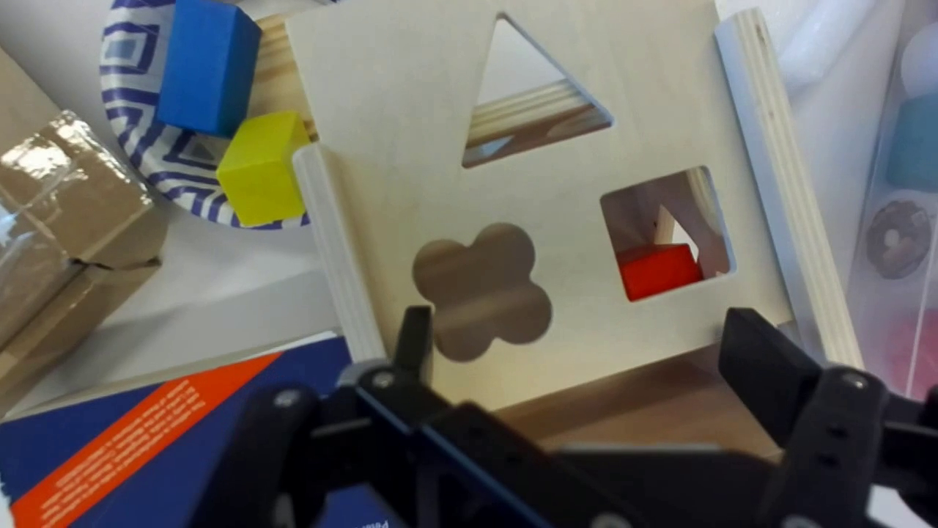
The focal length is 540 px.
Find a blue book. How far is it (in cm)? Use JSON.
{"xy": [108, 459], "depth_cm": 25.1}
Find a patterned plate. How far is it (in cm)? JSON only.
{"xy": [174, 155], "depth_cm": 25.6}
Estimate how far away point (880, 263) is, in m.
0.28
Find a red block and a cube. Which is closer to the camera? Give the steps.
Red block: at (659, 268), depth ≈ 16.8 cm
Cube: at (255, 167), depth ≈ 21.6 cm
Compare the depths: 16.8 < 21.6
Closer to the camera: red block
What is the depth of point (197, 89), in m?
0.25
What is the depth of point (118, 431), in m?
0.25
